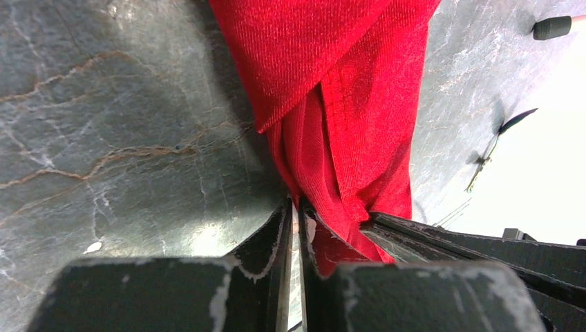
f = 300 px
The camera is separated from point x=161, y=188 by 3.8 inches.
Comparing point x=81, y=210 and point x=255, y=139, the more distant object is point x=255, y=139.
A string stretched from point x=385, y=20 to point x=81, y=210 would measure 4.5 inches.
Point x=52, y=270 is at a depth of 3.3 inches.
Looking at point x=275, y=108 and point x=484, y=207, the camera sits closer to point x=275, y=108.
